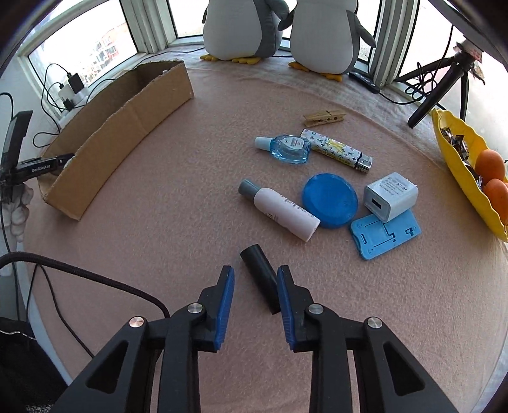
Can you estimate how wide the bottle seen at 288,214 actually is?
0.8 inches
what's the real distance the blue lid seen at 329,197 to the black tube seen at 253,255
3.1 inches
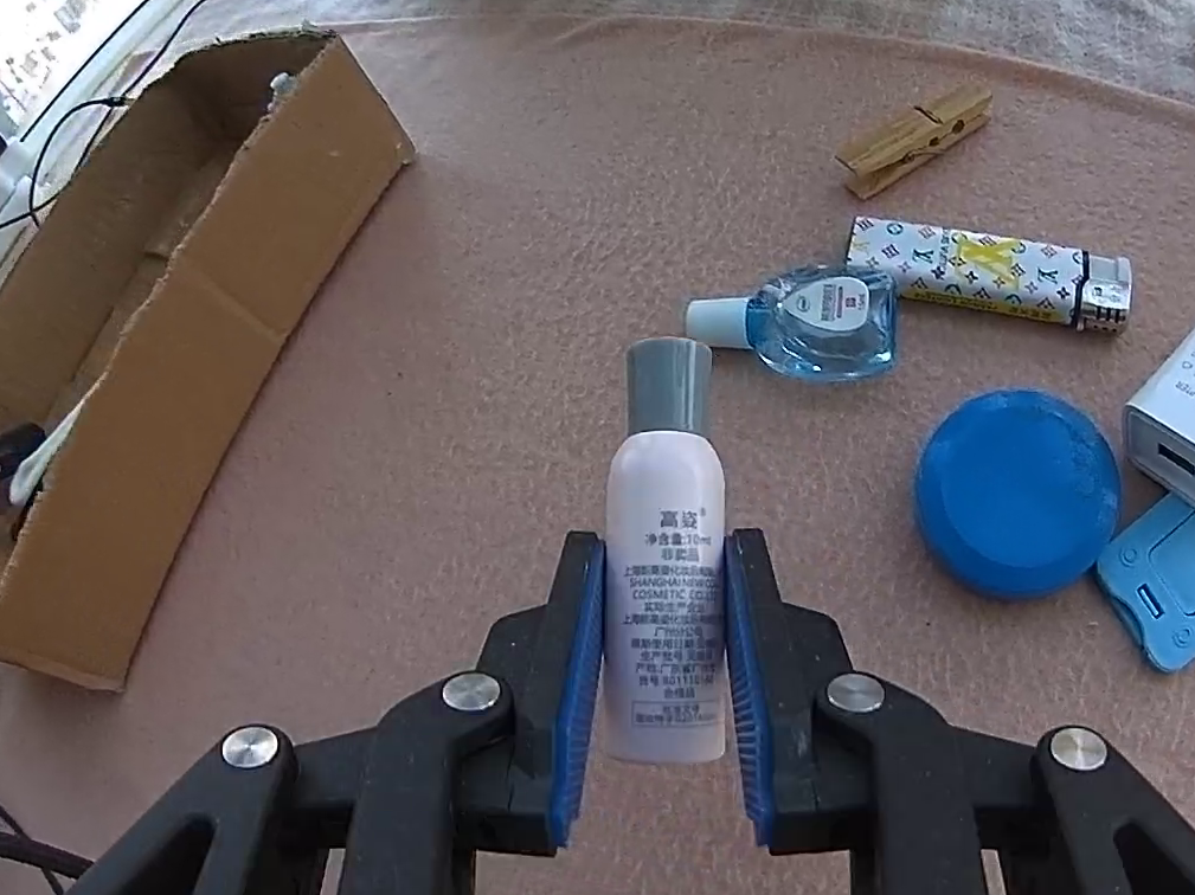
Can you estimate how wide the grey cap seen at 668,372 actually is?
0.5 inches
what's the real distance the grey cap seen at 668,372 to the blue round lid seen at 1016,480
3.5 inches
